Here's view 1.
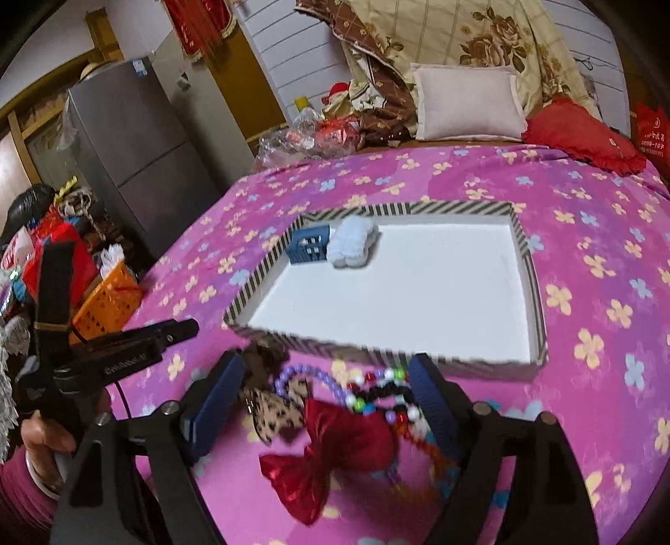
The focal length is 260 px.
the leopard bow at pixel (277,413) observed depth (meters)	0.184
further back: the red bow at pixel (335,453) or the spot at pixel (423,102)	spot at pixel (423,102)
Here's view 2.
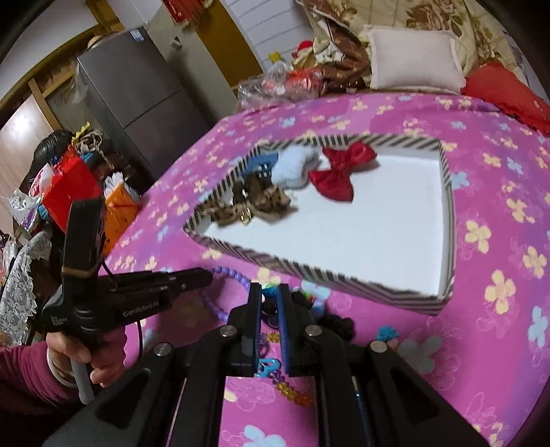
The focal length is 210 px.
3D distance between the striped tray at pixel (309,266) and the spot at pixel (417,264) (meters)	0.102
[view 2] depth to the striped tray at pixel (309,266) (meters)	0.161
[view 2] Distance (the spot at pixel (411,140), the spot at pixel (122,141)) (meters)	1.522
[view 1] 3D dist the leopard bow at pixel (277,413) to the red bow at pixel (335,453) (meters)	0.056
